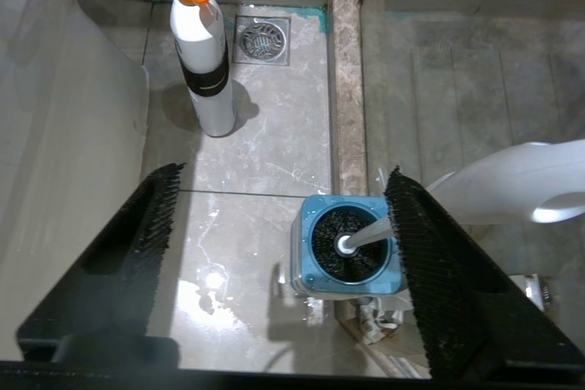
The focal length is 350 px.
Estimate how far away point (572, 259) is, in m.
0.509
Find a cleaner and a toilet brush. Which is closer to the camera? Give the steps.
Cleaner: pixel (207, 71), depth ≈ 40.4 cm
Toilet brush: pixel (513, 181), depth ≈ 11.1 cm
Comparison: 11.1 < 40.4
Closer to the camera: toilet brush
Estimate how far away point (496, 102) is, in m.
0.557
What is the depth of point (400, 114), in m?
0.546
